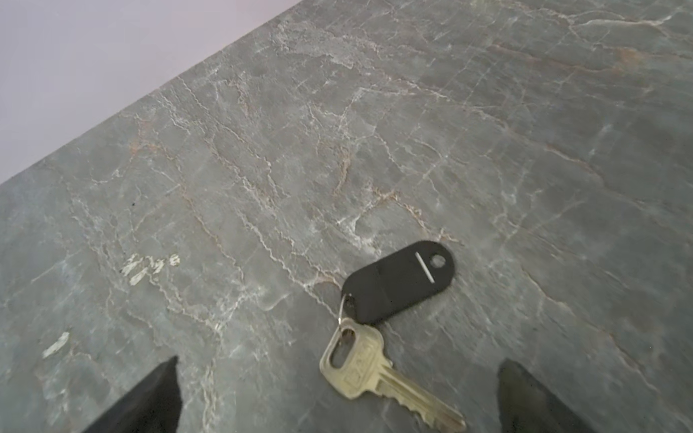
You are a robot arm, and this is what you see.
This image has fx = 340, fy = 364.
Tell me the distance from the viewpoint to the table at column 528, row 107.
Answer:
around 171 millimeters
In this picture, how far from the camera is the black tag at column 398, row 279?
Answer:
around 143 millimeters
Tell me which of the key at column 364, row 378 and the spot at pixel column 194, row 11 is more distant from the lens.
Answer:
the spot at pixel column 194, row 11
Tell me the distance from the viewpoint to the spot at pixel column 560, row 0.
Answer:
around 203 millimeters
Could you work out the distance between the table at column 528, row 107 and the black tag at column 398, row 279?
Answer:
around 108 millimeters
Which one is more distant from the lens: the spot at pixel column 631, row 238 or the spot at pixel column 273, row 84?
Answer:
the spot at pixel column 273, row 84
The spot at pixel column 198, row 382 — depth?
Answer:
around 146 millimeters
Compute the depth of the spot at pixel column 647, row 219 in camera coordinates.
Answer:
around 134 millimeters
